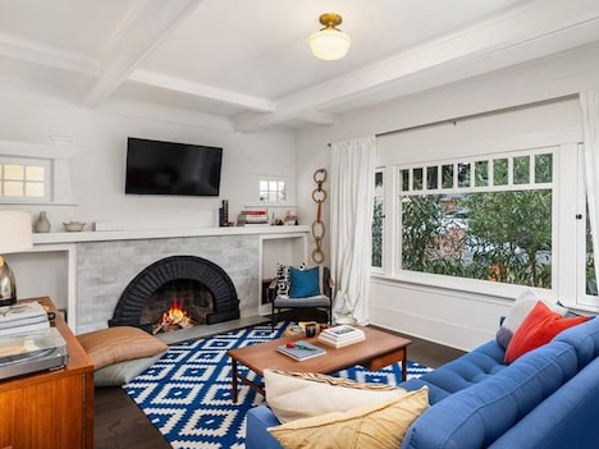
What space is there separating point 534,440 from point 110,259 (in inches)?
161

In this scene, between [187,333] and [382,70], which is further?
[187,333]

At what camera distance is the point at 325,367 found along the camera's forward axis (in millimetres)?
2442

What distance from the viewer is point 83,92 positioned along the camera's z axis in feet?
13.4

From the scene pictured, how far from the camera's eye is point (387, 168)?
4522 mm

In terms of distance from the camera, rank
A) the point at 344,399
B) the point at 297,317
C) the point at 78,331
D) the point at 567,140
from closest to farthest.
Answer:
the point at 344,399, the point at 567,140, the point at 78,331, the point at 297,317

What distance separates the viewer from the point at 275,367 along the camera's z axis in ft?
8.20

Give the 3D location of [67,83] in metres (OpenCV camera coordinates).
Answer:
(-2.19, -1.35, 3.97)

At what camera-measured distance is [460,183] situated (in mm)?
3853

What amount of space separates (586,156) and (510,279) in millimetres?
1278

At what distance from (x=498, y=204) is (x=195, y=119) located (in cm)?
363

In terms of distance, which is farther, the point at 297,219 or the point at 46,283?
the point at 297,219

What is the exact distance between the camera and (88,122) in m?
4.34

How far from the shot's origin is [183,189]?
4.80 m

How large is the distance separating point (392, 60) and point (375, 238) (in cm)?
223

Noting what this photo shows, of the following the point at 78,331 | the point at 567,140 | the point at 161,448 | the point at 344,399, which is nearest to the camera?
the point at 344,399

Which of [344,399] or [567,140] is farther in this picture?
[567,140]

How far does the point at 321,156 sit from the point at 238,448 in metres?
3.81

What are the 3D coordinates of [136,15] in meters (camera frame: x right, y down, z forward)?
(-1.05, -1.36, 2.64)

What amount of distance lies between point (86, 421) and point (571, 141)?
11.8 feet

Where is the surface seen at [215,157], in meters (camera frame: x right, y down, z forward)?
(-1.02, -0.83, 4.99)

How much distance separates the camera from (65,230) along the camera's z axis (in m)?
4.13

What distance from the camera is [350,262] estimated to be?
4804 millimetres
